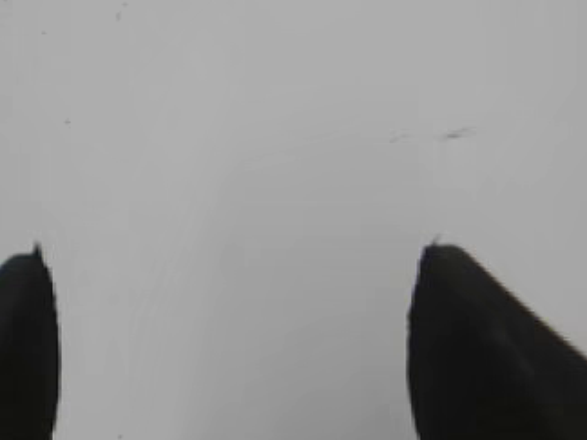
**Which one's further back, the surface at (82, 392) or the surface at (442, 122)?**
surface at (442, 122)

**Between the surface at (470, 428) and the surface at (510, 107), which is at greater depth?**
surface at (510, 107)

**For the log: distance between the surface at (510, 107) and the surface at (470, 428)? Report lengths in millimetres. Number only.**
309

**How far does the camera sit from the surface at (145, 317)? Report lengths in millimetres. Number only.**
339

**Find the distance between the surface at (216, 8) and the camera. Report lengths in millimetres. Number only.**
414

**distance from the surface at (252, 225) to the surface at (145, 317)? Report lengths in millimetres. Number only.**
57

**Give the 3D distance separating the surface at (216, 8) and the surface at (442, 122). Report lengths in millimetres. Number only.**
120

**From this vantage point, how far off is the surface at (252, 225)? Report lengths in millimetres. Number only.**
360

